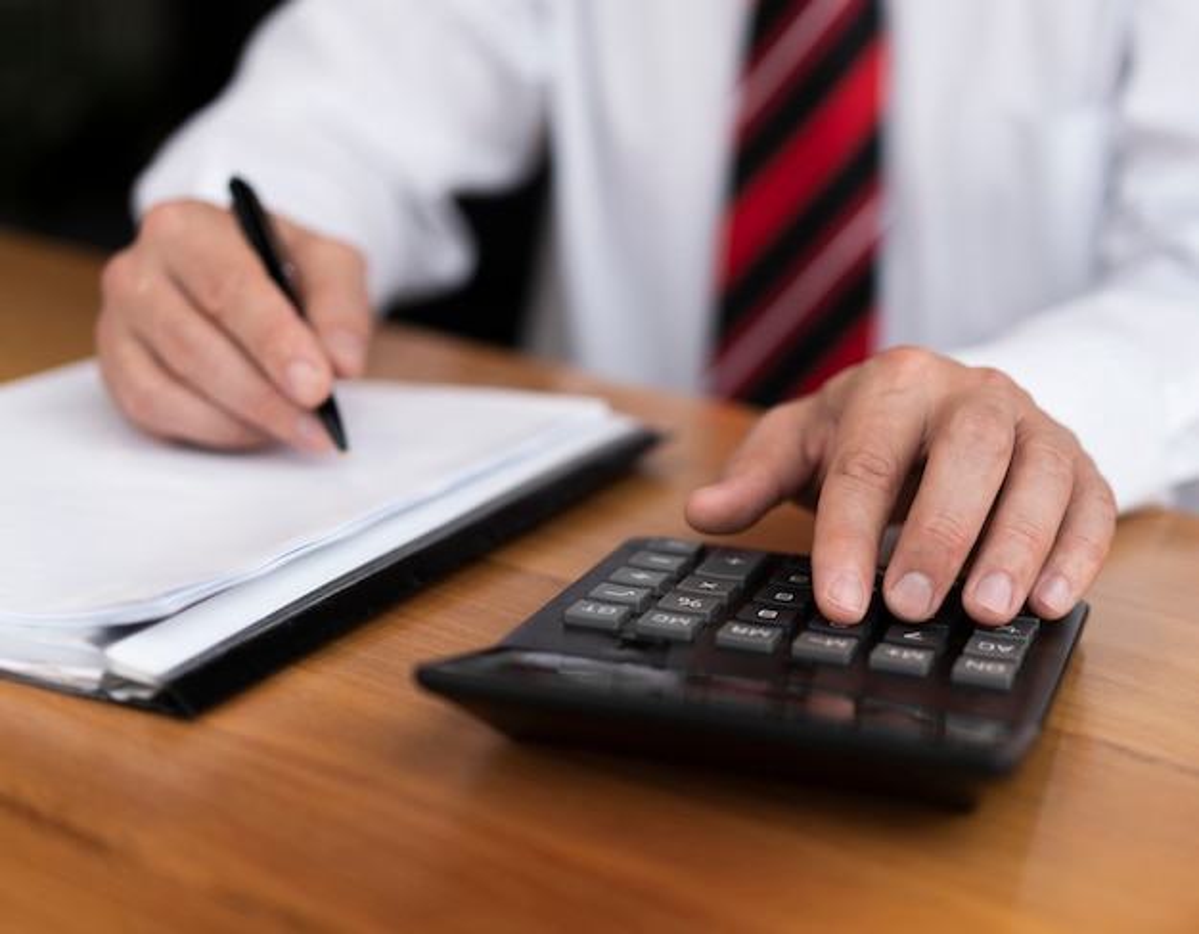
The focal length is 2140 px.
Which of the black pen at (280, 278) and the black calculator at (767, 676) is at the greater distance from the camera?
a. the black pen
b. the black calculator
a
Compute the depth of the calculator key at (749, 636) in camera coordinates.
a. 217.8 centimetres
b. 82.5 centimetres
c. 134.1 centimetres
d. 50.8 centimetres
d
